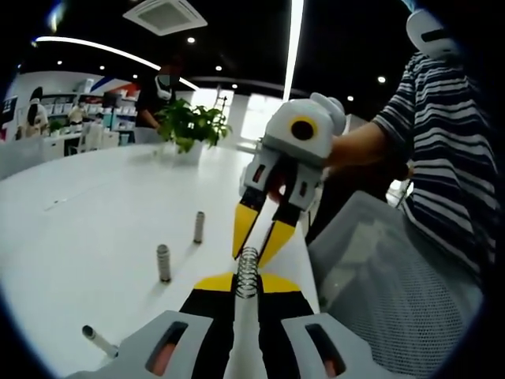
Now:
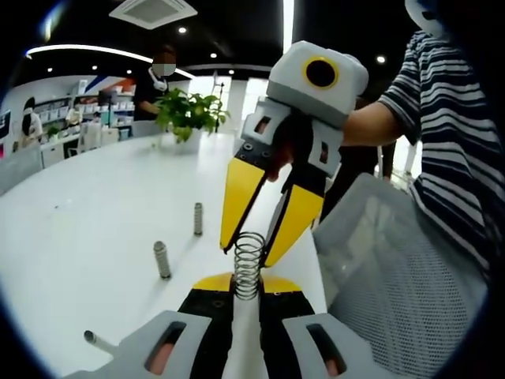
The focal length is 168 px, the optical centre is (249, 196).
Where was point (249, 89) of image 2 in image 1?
[251, 105]
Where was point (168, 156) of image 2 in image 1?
[169, 165]
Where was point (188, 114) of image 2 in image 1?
[191, 126]
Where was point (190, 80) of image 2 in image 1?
[194, 91]
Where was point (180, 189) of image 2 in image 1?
[181, 197]
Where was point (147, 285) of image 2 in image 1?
[148, 285]
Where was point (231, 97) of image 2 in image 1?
[233, 111]
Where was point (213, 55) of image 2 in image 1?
[218, 68]
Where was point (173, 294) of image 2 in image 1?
[174, 293]
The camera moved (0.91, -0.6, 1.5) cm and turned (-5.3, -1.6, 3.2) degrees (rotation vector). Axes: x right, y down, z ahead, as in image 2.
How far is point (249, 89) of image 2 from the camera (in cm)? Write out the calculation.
Same point in image 1: (251, 105)
Lens distortion: too large to triangulate
Estimated depth ≈ 427.4 cm
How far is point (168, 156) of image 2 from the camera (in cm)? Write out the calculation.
Same point in image 1: (169, 165)
Lens distortion: too large to triangulate
Estimated depth ≈ 67.8 cm
